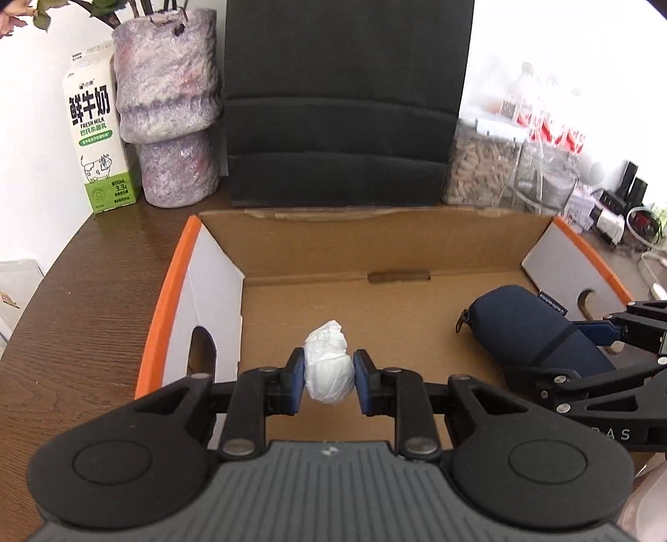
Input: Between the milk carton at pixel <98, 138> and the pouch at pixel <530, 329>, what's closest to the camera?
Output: The pouch.
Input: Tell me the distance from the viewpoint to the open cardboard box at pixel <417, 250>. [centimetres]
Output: 25.7 cm.
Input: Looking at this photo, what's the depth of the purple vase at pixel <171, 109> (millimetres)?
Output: 262 mm.
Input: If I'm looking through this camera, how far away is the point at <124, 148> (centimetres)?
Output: 31.2 cm.
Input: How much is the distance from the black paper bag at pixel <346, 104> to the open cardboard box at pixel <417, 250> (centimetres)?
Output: 17.3 cm.
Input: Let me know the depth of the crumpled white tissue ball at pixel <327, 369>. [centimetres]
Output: 13.1 cm.
